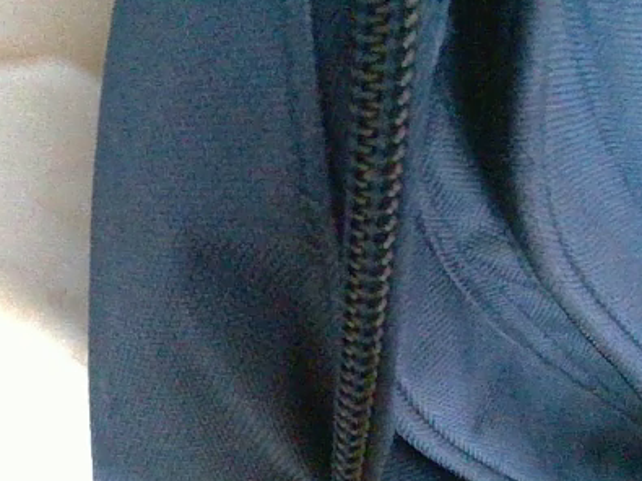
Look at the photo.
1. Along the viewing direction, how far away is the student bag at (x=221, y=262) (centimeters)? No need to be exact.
10 cm.
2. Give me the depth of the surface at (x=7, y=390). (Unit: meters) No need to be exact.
0.12 m.
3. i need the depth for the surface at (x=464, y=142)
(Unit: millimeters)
130 mm.
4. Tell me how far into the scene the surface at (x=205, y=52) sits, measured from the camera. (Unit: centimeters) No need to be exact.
9 cm.
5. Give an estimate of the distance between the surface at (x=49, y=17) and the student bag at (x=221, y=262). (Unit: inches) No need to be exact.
2 in.
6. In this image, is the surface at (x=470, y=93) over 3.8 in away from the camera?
Yes.
